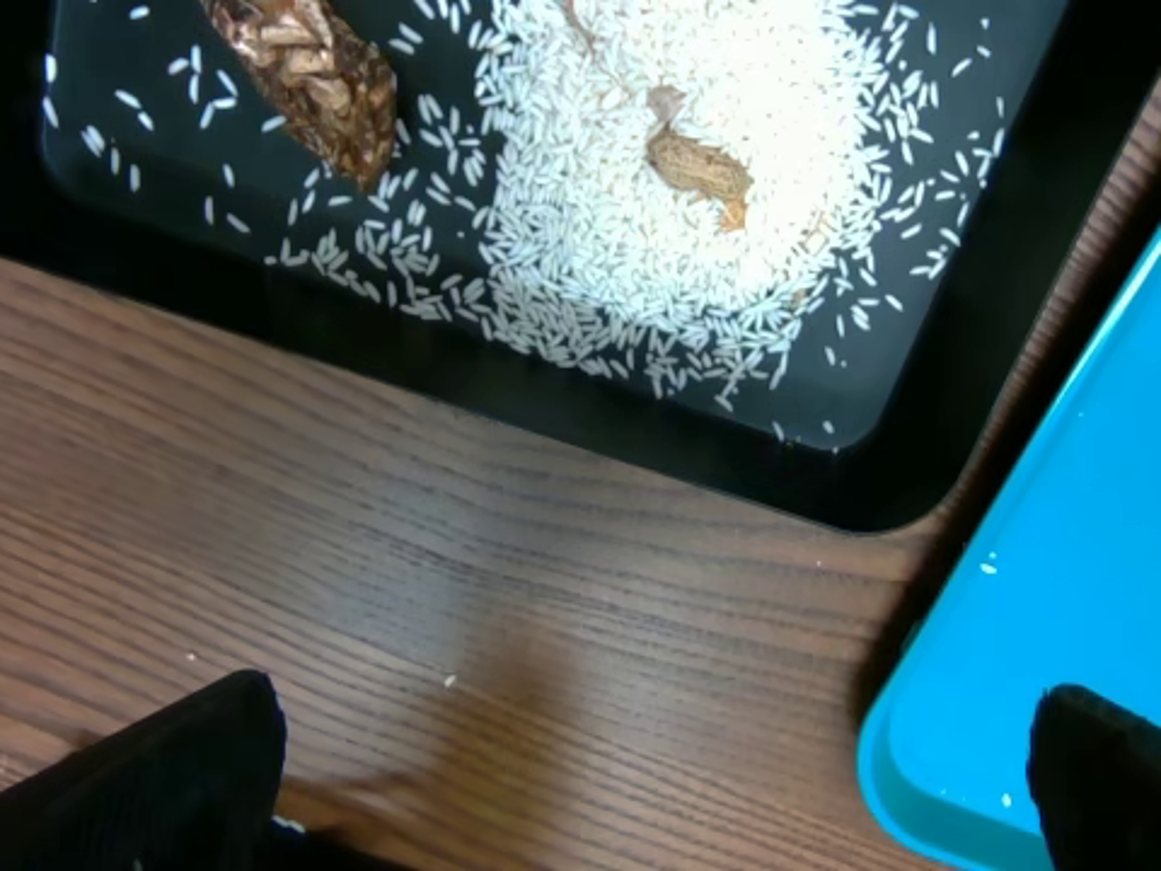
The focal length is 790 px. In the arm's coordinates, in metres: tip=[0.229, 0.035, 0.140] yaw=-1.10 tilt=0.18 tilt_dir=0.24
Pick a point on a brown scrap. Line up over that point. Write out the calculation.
Brown scrap: pixel (322, 76)
Where the gripper would land: (639, 439)
Error right in the image ≈ -0.074 m
Error up in the image ≈ 0.088 m
Image right, in the arm's axes = (cos(yaw), sin(yaw)) = (cos(-1.10), sin(-1.10)) = (0.454, -0.891)
Image up, in the arm's axes = (-sin(yaw), cos(yaw)) = (0.891, 0.454)
Move = error right × image right + error up × image up = -0.074 × (0.454, -0.891) + 0.088 × (0.891, 0.454) = (0.045, 0.106) m
New position = tip + move = (0.229, 0.035) + (0.045, 0.106) = (0.274, 0.141) m
Distance to move = √(0.045² + 0.106²) = 0.115 m
Lined up to begin with (within 0.02 m)? 0.115 ≥ 0.02, so no
